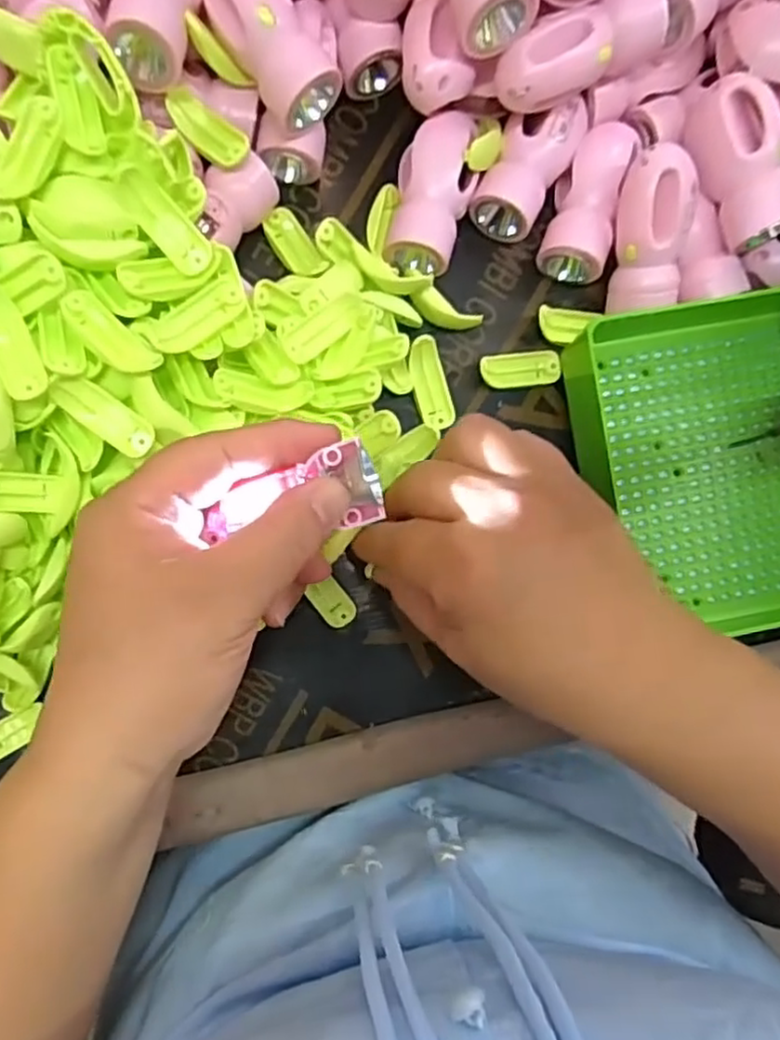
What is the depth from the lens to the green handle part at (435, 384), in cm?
31.9
